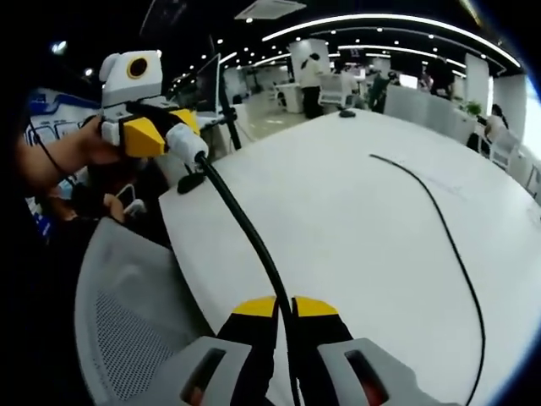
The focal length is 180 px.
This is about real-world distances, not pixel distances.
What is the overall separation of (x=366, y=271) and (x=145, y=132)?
300mm

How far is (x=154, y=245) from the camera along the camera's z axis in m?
0.30

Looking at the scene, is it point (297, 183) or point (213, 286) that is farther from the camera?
point (297, 183)

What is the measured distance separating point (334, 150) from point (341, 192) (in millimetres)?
220

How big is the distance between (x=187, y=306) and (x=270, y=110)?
5.03m

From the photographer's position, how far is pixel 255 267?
0.894 ft

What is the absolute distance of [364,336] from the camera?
6.49 inches

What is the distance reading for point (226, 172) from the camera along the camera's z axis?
0.52 metres

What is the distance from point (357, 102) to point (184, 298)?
3.33 m

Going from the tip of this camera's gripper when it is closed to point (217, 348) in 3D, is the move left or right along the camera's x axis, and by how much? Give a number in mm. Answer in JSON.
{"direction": "left", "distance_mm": 26}

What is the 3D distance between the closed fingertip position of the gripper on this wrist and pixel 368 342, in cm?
8.4

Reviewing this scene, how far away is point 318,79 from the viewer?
248.7 cm

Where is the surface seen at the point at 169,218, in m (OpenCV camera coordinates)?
(-0.284, 0.021, 0.406)

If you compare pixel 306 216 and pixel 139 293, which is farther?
pixel 306 216

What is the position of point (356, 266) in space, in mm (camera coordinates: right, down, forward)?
(117, 83, 243)

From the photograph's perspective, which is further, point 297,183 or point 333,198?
point 297,183

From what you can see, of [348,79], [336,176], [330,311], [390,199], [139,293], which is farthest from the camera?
[348,79]

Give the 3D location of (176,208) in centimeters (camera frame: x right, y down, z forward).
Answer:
(-28.0, -0.6, 43.5)

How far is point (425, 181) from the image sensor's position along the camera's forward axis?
35.2 centimetres

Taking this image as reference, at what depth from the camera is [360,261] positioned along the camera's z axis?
247 millimetres

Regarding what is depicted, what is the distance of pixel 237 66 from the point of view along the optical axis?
4.16 metres

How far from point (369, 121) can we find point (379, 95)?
1.87 metres

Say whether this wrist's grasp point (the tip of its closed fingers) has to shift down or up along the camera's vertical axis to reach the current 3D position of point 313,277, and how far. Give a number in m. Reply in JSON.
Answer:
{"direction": "down", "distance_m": 0.035}

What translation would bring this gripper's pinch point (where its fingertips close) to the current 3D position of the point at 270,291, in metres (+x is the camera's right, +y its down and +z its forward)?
(-0.016, 0.054, 0.113)

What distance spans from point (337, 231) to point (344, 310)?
5.49 inches

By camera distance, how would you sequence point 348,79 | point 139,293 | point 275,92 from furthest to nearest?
point 275,92
point 348,79
point 139,293

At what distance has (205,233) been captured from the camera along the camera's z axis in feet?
1.14
